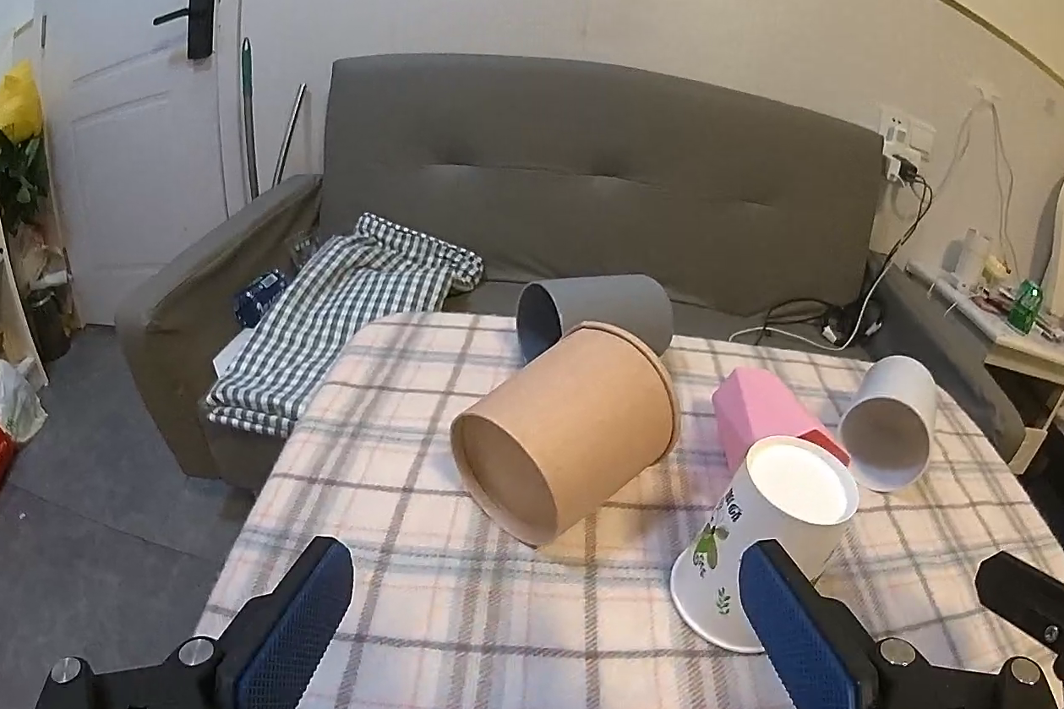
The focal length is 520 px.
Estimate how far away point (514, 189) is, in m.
0.924
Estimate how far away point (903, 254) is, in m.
1.051
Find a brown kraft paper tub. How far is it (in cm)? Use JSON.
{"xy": [568, 432], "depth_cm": 21.9}
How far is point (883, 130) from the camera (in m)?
0.883
